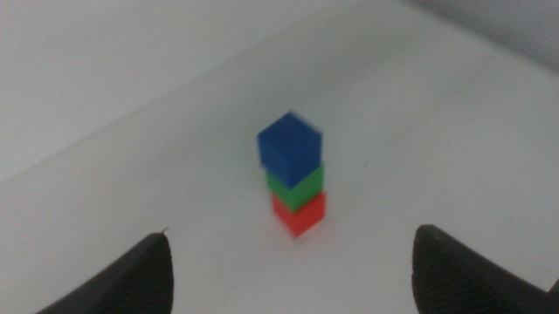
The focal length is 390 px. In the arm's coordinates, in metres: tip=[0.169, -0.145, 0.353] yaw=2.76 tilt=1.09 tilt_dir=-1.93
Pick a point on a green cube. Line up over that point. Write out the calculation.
Green cube: at (295, 196)
Spot straight below the gripper: below the picture
Gap right in the picture ≈ -0.001 m
Gap up in the picture ≈ 0.201 m
Picture right, in the arm's axes = (cos(yaw), sin(yaw)) = (cos(2.76), sin(2.76)) = (-0.928, 0.372)
Picture up, in the arm's axes = (-sin(yaw), cos(yaw)) = (-0.372, -0.928)
Move = gap right × picture right + gap up × picture up = -0.001 × (-0.928, 0.372) + 0.201 × (-0.372, -0.928) = (-0.074, -0.187) m
New position = tip + move = (0.169, -0.145) + (-0.074, -0.187) = (0.095, -0.332) m
Length of the move = √((-0.074)² + (-0.187)²) = 0.201 m
Already lined up (within 0.02 m)? 0.201 ≥ 0.02, so no
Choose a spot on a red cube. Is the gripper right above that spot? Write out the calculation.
Red cube: at (300, 221)
Spot straight below the gripper: below the picture
Gap right in the picture ≈ 0.001 m
Gap up in the picture ≈ 0.198 m
Picture right, in the arm's axes = (cos(yaw), sin(yaw)) = (cos(2.76), sin(2.76)) = (-0.928, 0.372)
Picture up, in the arm's axes = (-sin(yaw), cos(yaw)) = (-0.372, -0.928)
Move = gap right × picture right + gap up × picture up = 0.001 × (-0.928, 0.372) + 0.198 × (-0.372, -0.928) = (-0.075, -0.183) m
New position = tip + move = (0.169, -0.145) + (-0.075, -0.183) = (0.094, -0.328) m
Length of the move = √((-0.075)² + (-0.183)²) = 0.198 m
Lined up (within 0.02 m)? 0.198 ≥ 0.02, so no
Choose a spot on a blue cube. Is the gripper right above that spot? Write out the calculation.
Blue cube: at (290, 140)
Spot straight below the gripper: below the picture
Gap right in the picture ≈ -0.002 m
Gap up in the picture ≈ 0.220 m
Picture right, in the arm's axes = (cos(yaw), sin(yaw)) = (cos(2.76), sin(2.76)) = (-0.928, 0.372)
Picture up, in the arm's axes = (-sin(yaw), cos(yaw)) = (-0.372, -0.928)
Move = gap right × picture right + gap up × picture up = -0.002 × (-0.928, 0.372) + 0.220 × (-0.372, -0.928) = (-0.080, -0.205) m
New position = tip + move = (0.169, -0.145) + (-0.080, -0.205) = (0.089, -0.350) m
Length of the move = √((-0.080)² + (-0.205)²) = 0.220 m
Lined up (within 0.02 m)? 0.220 ≥ 0.02, so no
